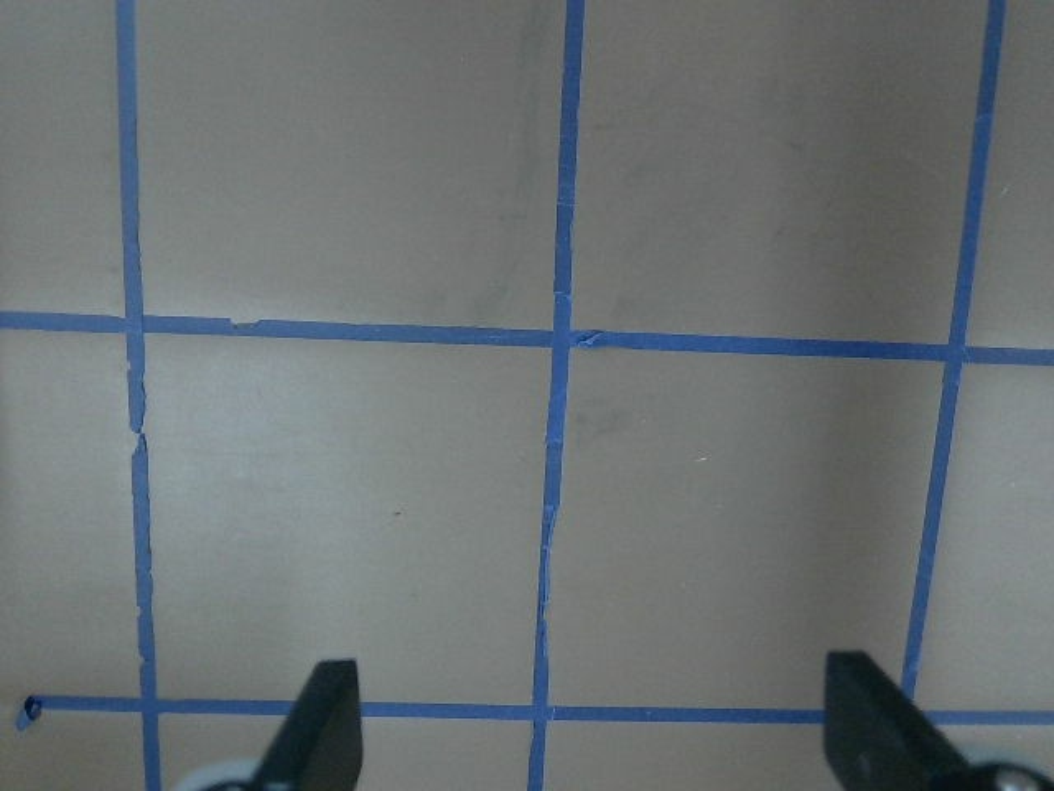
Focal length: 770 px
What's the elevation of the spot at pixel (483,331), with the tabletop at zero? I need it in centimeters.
0.0 cm
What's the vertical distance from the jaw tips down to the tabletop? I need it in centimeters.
29.8 cm
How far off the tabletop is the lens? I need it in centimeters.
44.6 cm
